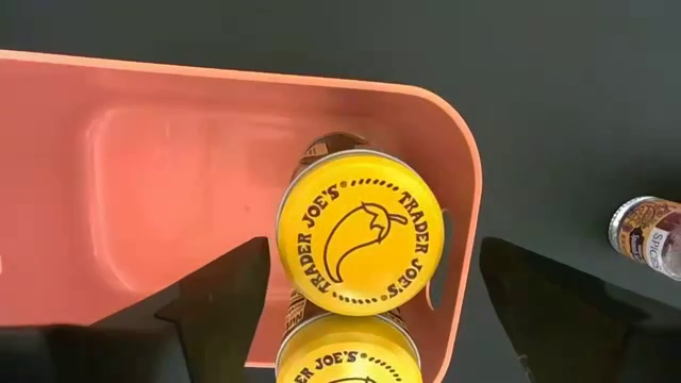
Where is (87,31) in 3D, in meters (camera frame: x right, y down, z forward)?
(-0.134, -0.085, 0.180)

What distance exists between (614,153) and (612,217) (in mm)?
42

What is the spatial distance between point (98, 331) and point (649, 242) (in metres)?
0.256

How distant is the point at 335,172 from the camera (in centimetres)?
9.2

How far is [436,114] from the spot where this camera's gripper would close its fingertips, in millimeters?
57

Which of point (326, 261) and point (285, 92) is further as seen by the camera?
point (285, 92)

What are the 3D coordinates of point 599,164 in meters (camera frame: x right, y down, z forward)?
(0.161, -0.018, 0.213)

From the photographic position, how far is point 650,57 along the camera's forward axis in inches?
7.83

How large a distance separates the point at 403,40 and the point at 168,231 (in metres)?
0.175

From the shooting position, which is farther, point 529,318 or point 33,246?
point 33,246

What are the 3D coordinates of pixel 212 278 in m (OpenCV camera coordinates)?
(-0.028, 0.019, 0.075)

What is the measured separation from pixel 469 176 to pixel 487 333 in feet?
0.522

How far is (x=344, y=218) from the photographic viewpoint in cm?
9.4

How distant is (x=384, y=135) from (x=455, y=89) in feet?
0.165

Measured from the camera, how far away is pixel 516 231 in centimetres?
22.1

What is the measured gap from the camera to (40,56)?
108 millimetres

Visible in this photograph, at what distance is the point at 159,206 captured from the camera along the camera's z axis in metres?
0.201

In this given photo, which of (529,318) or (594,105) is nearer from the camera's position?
(529,318)

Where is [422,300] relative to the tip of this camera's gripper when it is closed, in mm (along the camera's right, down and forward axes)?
(28, 33, 55)

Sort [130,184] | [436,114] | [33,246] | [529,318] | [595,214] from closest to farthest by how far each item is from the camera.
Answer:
[529,318] → [436,114] → [33,246] → [130,184] → [595,214]

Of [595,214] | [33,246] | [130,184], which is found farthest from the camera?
[595,214]

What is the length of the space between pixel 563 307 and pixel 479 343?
19.5 cm

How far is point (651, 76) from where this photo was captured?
20.1cm

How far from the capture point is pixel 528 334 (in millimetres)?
80

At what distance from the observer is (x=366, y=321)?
0.350ft

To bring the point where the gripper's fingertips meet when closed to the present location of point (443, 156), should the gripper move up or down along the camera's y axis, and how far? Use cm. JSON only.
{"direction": "up", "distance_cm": 3.4}

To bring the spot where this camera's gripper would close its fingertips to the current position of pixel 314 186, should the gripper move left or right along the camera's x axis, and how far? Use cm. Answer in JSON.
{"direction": "left", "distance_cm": 1.8}
